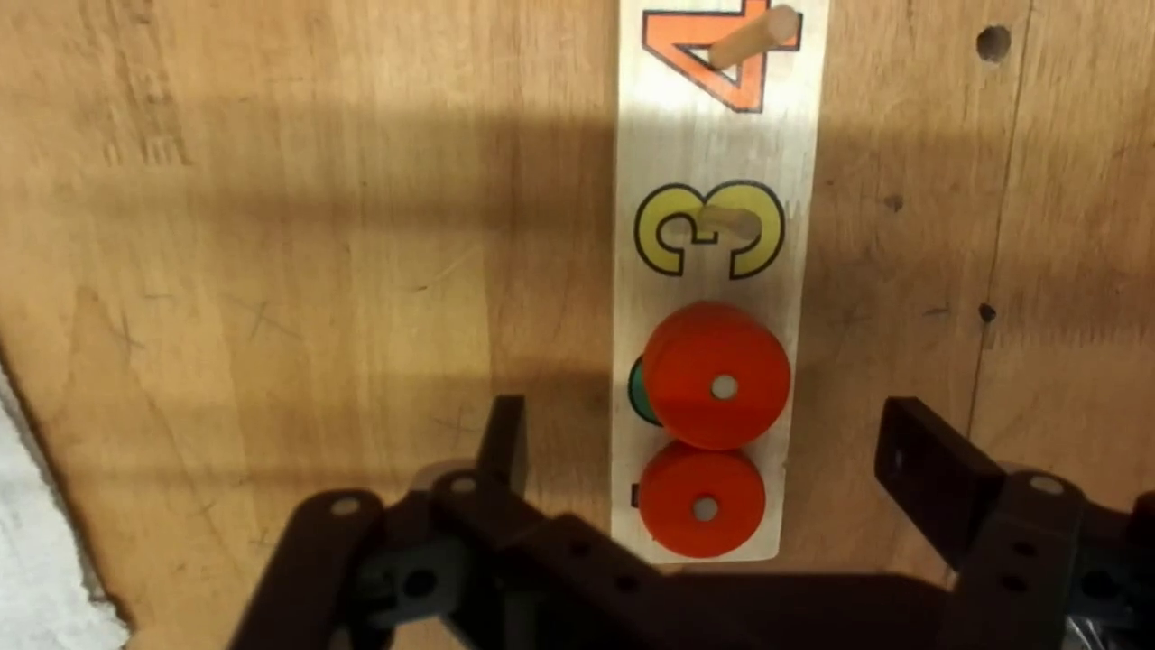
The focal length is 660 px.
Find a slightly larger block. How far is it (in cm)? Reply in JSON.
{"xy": [695, 361], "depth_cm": 16.8}
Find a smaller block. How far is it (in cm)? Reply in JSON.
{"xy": [689, 532], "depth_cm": 19.2}
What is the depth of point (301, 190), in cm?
18.3
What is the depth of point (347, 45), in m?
0.17
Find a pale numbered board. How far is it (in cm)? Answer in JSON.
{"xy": [714, 148], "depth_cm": 17.6}
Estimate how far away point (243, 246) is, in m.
0.19
